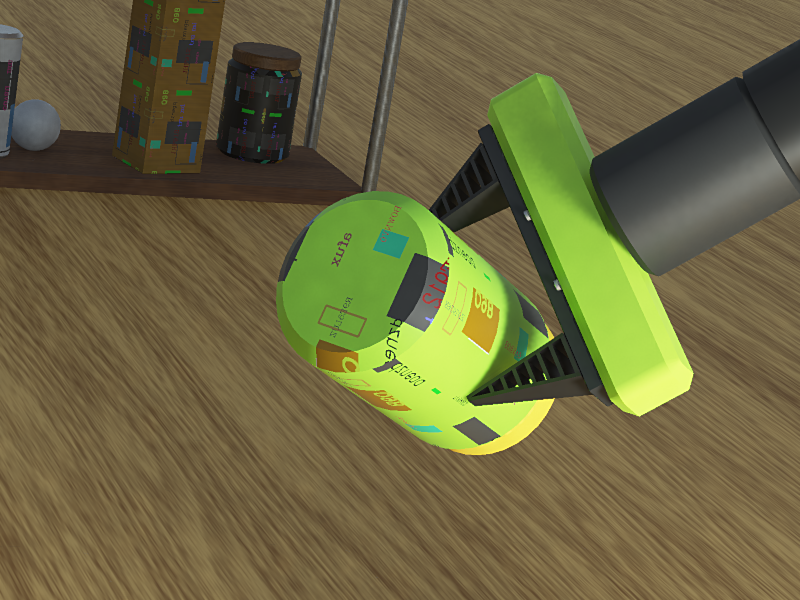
Am I right that the jar is wider than 40 mm?
yes
What is the distance between the camera and the jar?
I'd say 861 mm.
